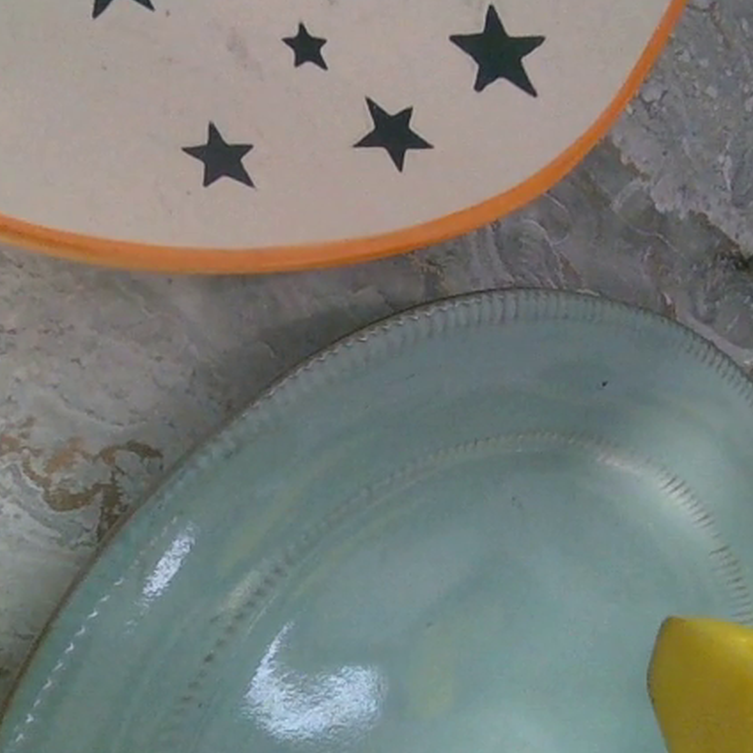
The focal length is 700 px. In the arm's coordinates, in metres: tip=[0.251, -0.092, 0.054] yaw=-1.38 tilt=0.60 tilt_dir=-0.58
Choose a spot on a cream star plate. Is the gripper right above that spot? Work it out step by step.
Cream star plate: at (215, 94)
Where the gripper would land: (226, 591)
Gap right in the picture ≈ -0.004 m
Gap up in the picture ≈ 0.083 m
Picture right, in the arm's axes = (cos(yaw), sin(yaw)) = (cos(-1.38), sin(-1.38)) = (0.190, -0.982)
Picture up, in the arm's axes = (-sin(yaw), cos(yaw)) = (0.982, 0.190)
Move = gap right × picture right + gap up × picture up = -0.004 × (0.190, -0.982) + 0.083 × (0.982, 0.190) = (0.081, 0.020) m
New position = tip + move = (0.251, -0.092) + (0.081, 0.020) = (0.332, -0.072) m
Distance to move = √(0.081² + 0.020²) = 0.083 m
Lined up (within 0.02 m)? 0.083 ≥ 0.02, so no
